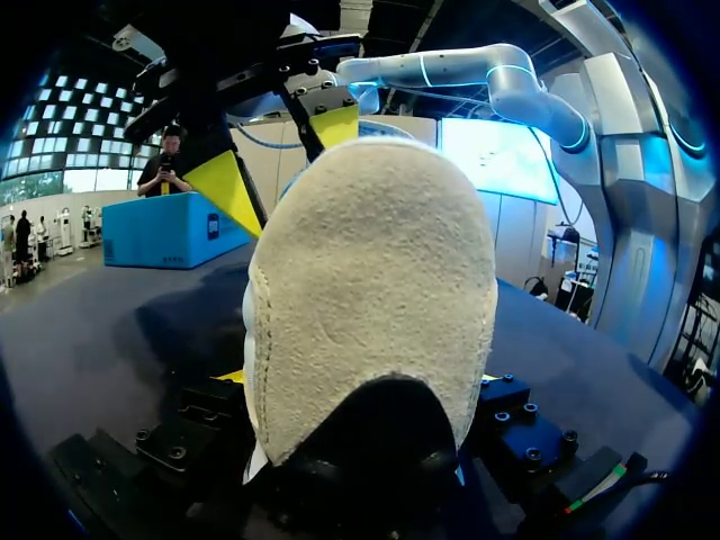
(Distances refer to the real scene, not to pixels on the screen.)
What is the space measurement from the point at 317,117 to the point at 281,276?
0.082m

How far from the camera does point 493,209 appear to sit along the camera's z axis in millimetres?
2145

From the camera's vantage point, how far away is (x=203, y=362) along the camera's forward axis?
0.139m

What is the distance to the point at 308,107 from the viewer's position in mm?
90

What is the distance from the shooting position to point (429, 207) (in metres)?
0.052

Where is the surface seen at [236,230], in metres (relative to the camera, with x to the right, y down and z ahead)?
(-0.333, -0.125, 0.586)

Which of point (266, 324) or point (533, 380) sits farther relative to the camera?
point (533, 380)

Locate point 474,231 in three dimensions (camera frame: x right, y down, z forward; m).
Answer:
(0.029, -0.011, 0.054)

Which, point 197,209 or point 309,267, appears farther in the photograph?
point 197,209

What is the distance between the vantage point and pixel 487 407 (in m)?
0.061

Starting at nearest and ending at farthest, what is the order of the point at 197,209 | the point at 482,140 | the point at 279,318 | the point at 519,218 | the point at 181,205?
the point at 279,318 → the point at 181,205 → the point at 197,209 → the point at 482,140 → the point at 519,218

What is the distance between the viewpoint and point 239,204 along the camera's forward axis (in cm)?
8.3

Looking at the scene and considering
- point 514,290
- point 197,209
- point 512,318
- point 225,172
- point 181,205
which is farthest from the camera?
point 514,290

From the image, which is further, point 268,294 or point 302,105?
point 302,105

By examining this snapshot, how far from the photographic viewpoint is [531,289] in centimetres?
216.0

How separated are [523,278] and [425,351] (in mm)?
2874

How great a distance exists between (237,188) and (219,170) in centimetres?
1.5

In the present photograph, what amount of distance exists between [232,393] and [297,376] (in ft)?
0.101

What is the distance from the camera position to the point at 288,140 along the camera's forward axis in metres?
2.152

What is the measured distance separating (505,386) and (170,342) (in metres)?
0.231

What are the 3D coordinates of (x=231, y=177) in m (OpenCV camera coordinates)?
(-0.054, -0.042, 0.084)

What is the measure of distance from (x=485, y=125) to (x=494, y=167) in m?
0.392

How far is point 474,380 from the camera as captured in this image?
0.180 feet
